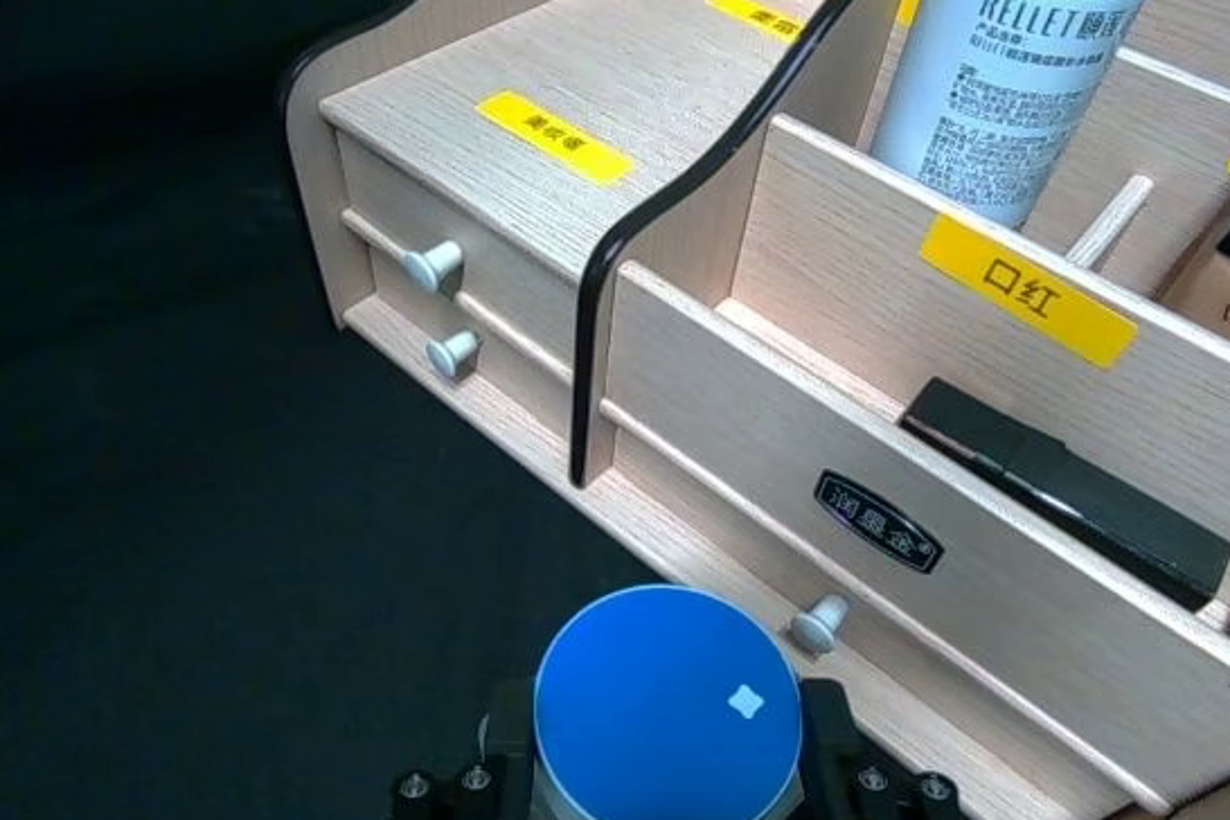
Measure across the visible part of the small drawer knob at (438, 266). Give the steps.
True size ≈ 1.7 cm
Edges: (407, 276), (464, 259)
Apparent size = √((464 − 407)² + (276 − 259)²) = 59 px
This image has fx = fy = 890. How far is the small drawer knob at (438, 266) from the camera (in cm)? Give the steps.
Distance from the camera = focal length × true size / apparent size = 890 × 1.7 / 59 = 25.6 cm
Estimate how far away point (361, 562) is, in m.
0.249
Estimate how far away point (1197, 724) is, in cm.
16.2
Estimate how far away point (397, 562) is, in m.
0.249
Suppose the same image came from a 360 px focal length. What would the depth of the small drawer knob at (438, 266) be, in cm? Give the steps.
Distance from the camera = focal length × true size / apparent size = 360 × 1.7 / 59 = 10.4 cm
